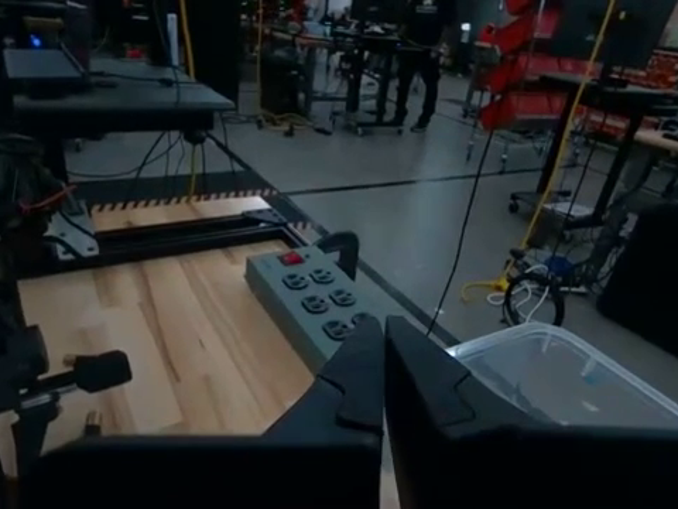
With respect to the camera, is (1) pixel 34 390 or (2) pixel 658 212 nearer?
(1) pixel 34 390

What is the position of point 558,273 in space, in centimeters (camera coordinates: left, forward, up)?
(-111.9, 236.1, -9.8)

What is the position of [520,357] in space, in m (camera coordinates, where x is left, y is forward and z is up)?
(-0.148, 0.378, -0.084)

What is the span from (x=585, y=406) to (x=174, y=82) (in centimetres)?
105.4

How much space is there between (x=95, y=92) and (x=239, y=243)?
0.492m

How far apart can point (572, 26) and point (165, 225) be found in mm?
2845

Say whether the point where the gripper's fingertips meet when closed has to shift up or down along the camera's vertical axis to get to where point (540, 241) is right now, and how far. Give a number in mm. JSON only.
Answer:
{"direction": "up", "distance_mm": 95}

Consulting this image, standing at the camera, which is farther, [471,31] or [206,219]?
[471,31]

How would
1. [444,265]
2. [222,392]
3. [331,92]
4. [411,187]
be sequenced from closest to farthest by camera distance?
[222,392]
[444,265]
[411,187]
[331,92]

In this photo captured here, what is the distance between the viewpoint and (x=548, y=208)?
2615mm

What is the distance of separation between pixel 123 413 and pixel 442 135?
199.52 inches

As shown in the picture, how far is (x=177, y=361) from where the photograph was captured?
1.620 feet

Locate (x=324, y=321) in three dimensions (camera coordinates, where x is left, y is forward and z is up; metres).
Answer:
(0.017, 0.524, -0.077)

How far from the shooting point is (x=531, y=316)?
2.075 metres

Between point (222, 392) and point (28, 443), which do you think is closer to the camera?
point (28, 443)

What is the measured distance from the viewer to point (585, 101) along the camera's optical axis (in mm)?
2522

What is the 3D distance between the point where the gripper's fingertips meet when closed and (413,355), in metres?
0.028

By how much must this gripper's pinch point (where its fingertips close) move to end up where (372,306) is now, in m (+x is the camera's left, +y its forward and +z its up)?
(-0.032, 0.450, -0.044)

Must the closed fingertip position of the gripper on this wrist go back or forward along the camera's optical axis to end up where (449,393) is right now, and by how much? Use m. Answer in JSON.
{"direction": "back", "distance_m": 0.042}

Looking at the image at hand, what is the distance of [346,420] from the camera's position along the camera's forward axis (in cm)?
5.9

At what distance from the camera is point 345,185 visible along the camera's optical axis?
3.419 meters

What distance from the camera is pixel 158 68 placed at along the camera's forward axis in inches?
46.71

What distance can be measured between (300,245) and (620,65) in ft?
8.227

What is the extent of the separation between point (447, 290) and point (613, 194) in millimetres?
1539

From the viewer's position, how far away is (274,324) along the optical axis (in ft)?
1.878

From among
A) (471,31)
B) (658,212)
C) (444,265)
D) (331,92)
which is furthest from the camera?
(471,31)

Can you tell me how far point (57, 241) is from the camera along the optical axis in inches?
24.15
